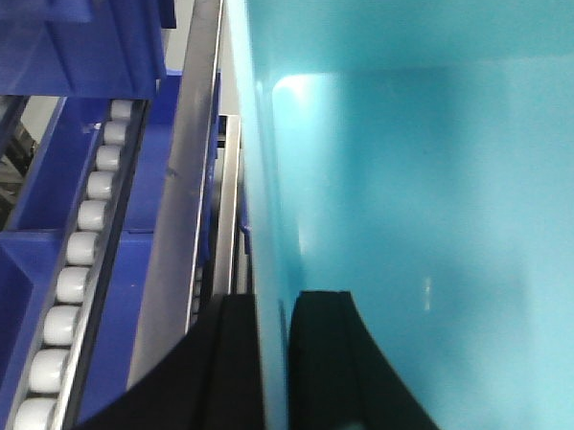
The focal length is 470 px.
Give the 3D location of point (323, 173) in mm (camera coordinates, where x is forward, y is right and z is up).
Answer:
(211, 16, 18)

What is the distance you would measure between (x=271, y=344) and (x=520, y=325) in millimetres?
147

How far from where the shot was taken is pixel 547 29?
0.20m

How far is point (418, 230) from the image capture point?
20.5 cm

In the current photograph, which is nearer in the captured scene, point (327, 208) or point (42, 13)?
point (327, 208)

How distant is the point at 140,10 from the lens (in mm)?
433

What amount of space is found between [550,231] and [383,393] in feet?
0.50

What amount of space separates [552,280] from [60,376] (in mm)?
320

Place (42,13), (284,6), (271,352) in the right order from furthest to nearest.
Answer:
(42,13) > (284,6) > (271,352)

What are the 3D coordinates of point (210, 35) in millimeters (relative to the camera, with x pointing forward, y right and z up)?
(552, -91, 213)

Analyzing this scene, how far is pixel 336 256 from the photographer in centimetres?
20.7

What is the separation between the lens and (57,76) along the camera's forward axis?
18.39 inches

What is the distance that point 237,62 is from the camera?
0.379 ft

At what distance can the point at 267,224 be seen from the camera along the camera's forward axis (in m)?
0.10

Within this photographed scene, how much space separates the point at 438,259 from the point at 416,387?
52 mm

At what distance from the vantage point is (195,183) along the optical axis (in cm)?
41.2

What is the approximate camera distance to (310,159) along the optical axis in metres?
0.21

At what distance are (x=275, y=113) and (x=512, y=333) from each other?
0.447ft

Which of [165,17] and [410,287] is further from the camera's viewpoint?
[165,17]

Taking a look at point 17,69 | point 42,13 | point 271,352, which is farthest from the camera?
point 17,69

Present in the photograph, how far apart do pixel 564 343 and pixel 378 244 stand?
8.0cm

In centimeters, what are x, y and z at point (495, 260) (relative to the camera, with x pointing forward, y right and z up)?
(20.1, 8.6, -1.8)

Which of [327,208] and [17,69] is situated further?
[17,69]
